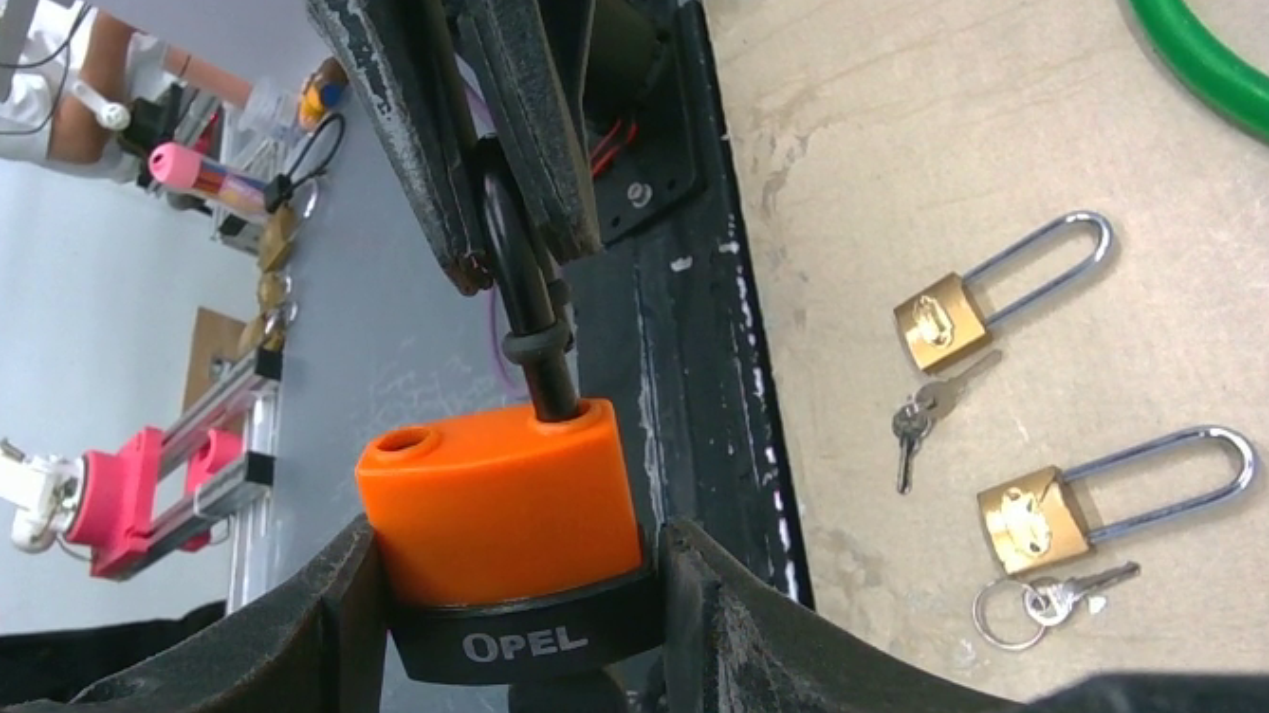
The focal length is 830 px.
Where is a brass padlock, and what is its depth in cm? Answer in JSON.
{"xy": [1038, 530], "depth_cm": 26.5}
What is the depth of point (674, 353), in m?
0.414
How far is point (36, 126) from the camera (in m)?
1.159
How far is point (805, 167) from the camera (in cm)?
38.1
